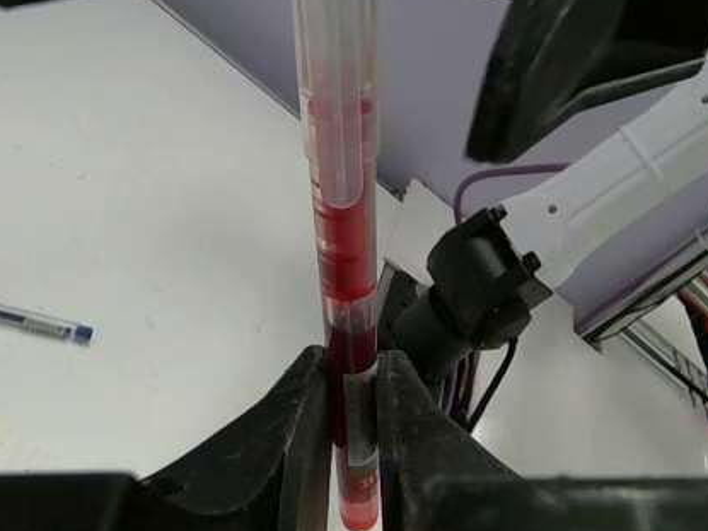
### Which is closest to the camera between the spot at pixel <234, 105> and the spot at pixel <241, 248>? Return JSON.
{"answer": "spot at pixel <241, 248>"}

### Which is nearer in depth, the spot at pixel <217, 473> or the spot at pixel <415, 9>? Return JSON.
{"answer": "spot at pixel <217, 473>"}

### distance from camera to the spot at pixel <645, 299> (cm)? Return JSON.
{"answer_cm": 80.3}

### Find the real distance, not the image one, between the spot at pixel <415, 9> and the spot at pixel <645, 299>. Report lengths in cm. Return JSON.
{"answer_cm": 43.8}

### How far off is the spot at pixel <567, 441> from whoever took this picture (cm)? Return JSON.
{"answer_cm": 65.6}

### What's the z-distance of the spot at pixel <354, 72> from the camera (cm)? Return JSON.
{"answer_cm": 8.0}

